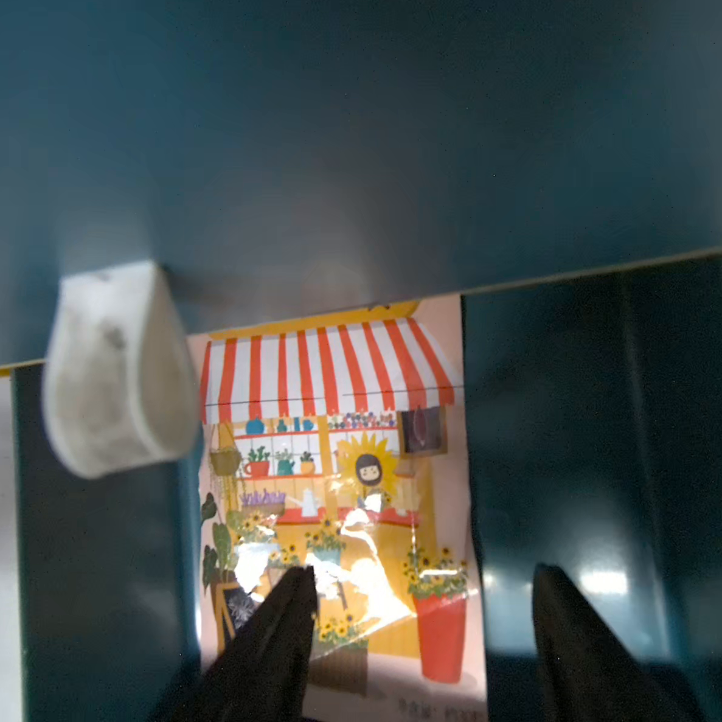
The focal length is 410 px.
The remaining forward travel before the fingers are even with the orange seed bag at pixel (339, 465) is 62 mm.
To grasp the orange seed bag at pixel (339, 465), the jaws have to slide left.
